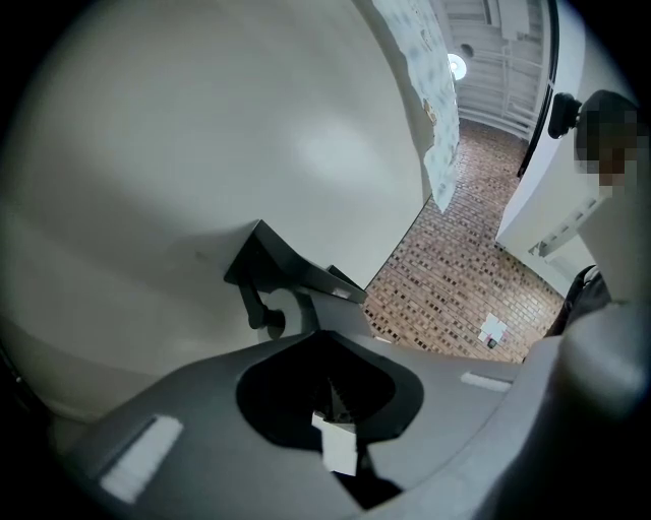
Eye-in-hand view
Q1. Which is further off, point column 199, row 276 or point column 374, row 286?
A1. That's point column 374, row 286.

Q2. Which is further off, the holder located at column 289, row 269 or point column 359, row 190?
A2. That's point column 359, row 190.

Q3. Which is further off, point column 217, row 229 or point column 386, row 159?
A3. That's point column 386, row 159.

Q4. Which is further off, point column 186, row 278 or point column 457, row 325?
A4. That's point column 457, row 325.

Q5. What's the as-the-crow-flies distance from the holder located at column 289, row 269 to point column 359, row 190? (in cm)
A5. Around 19.8 cm.

